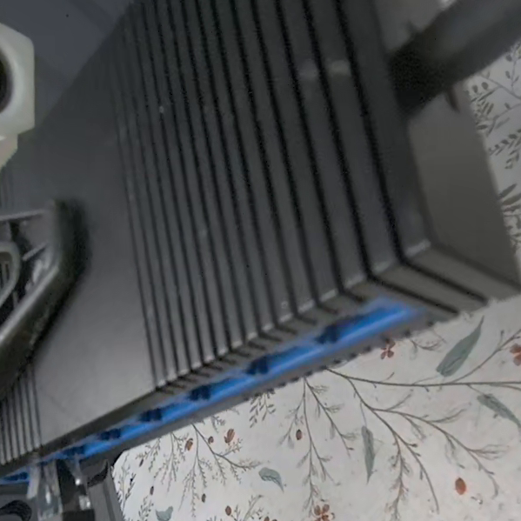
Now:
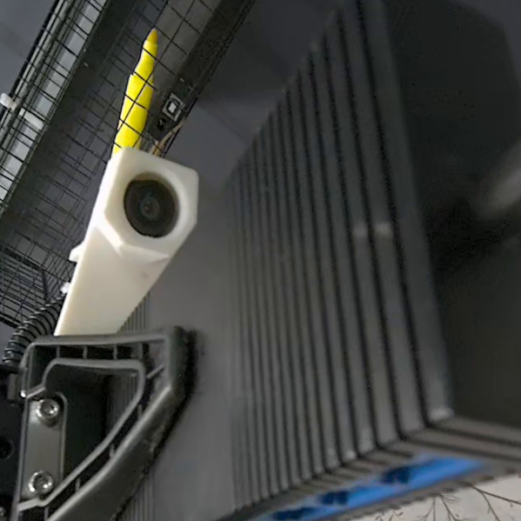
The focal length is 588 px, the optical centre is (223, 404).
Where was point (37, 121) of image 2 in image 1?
out of view
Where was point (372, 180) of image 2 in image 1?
moved
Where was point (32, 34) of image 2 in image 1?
out of view
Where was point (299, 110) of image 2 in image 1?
moved
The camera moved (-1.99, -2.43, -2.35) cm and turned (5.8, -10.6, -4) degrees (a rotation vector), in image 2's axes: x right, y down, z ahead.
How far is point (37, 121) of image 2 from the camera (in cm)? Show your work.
In image 1: out of view, so can't triangulate
Estimated depth ≈ 48.1 cm
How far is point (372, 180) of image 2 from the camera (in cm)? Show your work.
In image 1: it moved, so can't triangulate
Estimated depth ≈ 7.6 cm
